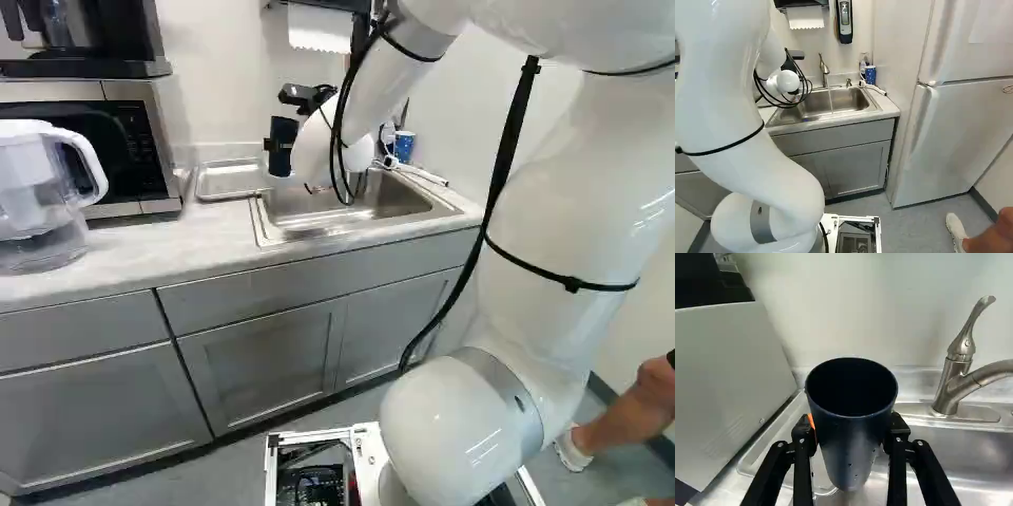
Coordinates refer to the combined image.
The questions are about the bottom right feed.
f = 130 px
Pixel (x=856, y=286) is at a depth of 33.0 centimetres.
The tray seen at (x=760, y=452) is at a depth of 31.2 centimetres.
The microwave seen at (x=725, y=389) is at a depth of 26.6 centimetres.
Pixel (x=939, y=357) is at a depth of 37.4 centimetres.
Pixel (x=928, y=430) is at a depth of 32.9 centimetres.
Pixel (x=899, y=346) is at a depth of 38.6 centimetres.
